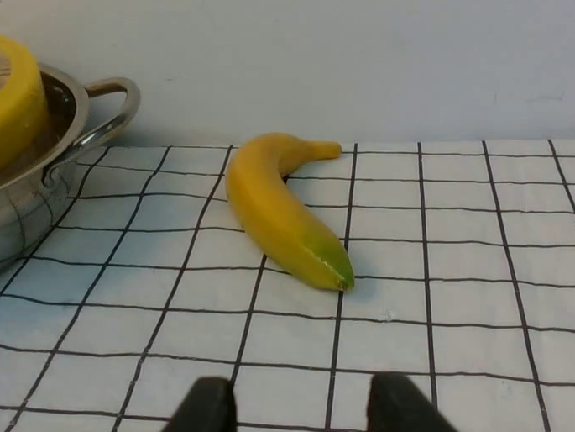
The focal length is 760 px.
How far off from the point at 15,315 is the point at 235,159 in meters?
0.17

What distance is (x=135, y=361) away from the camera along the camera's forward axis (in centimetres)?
38.3

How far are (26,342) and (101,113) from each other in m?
0.24

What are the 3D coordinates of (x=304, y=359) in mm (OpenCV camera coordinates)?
(8, 72, 382)

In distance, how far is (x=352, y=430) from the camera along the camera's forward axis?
34.0cm

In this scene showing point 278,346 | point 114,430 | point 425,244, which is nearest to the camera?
point 114,430

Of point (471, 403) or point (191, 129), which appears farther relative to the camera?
point (191, 129)

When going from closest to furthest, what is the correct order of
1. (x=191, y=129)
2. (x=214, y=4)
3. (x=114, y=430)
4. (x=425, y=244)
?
(x=114, y=430), (x=425, y=244), (x=214, y=4), (x=191, y=129)

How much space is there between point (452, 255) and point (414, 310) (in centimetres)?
5.9

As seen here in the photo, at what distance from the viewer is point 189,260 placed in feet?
1.50

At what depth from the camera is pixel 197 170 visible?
0.56 metres

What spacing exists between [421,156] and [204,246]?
18.7 centimetres

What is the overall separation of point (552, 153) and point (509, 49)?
8.2 centimetres

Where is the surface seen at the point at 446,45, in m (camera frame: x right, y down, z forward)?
(0.114, -0.121, 0.549)

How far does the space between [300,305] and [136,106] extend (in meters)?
0.16

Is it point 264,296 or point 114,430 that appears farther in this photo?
point 264,296

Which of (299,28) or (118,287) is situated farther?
(299,28)

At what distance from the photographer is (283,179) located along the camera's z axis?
542mm

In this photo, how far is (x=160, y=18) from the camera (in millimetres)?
549

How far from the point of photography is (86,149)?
439mm

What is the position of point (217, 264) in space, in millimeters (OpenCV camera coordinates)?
(-42, 29, 454)

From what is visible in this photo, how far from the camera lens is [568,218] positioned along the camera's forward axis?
0.49 m

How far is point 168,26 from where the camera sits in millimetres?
551
